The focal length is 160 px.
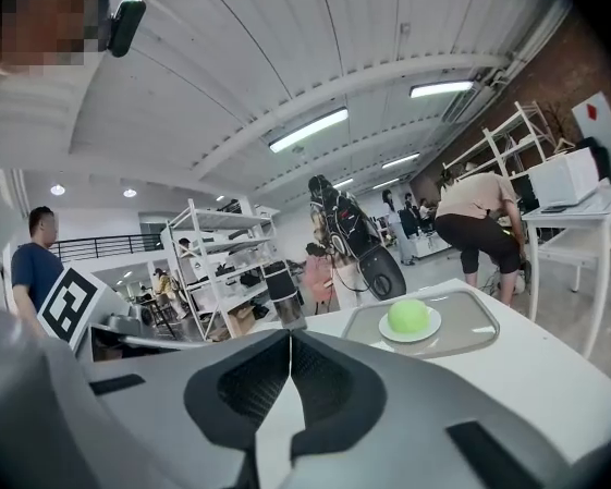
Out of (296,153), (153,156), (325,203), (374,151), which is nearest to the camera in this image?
(325,203)

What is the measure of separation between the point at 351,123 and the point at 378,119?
61.6 cm

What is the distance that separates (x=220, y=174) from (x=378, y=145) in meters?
3.79

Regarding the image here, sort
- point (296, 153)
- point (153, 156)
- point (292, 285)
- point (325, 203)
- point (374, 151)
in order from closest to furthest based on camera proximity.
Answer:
point (292, 285), point (325, 203), point (153, 156), point (296, 153), point (374, 151)

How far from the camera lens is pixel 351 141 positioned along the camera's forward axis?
328.6cm

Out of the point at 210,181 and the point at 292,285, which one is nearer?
the point at 292,285

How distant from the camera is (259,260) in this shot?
271.6cm

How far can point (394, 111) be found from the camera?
98.20 inches

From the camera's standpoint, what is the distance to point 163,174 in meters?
1.84

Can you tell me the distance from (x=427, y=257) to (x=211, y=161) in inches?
169.52

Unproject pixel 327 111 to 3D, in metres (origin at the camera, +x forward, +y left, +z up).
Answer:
(2.159, -0.377, 2.052)

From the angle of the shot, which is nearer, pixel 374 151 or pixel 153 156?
pixel 153 156

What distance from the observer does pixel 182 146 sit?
1.71m

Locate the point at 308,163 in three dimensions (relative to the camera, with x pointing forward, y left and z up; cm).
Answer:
(372.6, -10.2, 193.2)

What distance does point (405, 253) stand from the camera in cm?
311.6

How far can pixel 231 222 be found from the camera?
104.68 inches

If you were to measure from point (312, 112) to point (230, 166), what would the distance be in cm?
168.7

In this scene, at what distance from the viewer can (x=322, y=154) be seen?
137.88 inches

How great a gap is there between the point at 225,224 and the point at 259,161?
1.42 meters

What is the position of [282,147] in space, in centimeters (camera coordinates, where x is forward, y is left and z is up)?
(220.2, 31.2, 143.0)

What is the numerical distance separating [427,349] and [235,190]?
3845mm

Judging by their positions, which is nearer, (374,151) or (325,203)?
(325,203)

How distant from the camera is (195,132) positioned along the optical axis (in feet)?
5.27
